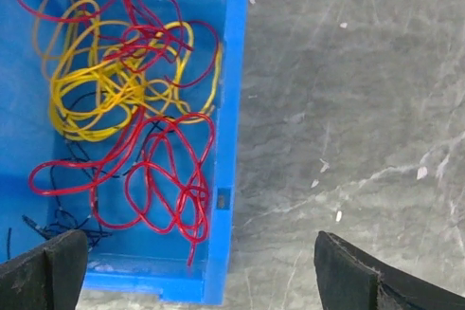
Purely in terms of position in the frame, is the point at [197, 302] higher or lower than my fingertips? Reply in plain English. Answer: The point at [197, 302] is lower in the frame.
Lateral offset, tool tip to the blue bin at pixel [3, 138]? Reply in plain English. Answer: Just about 0.122 m left.
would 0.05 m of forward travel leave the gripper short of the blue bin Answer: yes
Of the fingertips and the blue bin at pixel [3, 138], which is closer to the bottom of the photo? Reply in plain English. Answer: The fingertips are closer to the bottom edge than the blue bin at pixel [3, 138].
